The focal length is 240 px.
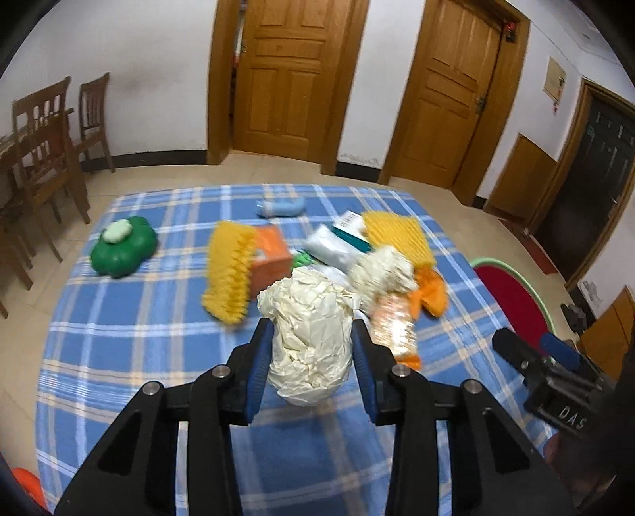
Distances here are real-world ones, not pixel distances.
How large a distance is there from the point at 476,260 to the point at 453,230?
53.52 inches

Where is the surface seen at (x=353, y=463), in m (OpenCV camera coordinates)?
(0.028, 0.145, 0.130)

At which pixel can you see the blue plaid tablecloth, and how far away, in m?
[139, 357], 0.158 m

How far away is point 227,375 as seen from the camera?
7.0 cm

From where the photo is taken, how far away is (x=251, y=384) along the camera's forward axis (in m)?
0.071

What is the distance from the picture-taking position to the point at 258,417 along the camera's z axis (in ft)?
0.490

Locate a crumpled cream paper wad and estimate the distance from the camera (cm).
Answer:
(307, 337), 10.3 cm

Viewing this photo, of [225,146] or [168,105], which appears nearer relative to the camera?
[168,105]

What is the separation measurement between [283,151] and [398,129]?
935 mm

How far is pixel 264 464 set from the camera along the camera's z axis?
12.3cm

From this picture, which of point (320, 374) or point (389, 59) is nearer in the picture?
point (320, 374)

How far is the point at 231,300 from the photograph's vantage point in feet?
0.594

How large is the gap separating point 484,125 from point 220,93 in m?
2.154

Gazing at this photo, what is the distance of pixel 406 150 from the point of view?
1810 millimetres

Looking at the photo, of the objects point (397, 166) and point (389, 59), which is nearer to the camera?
point (389, 59)

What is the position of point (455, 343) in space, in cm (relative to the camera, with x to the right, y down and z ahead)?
(14.8, 8.6, 21.6)

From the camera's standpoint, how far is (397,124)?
4.806 ft

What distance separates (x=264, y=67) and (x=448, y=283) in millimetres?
1948

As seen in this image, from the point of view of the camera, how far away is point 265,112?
165.0 cm
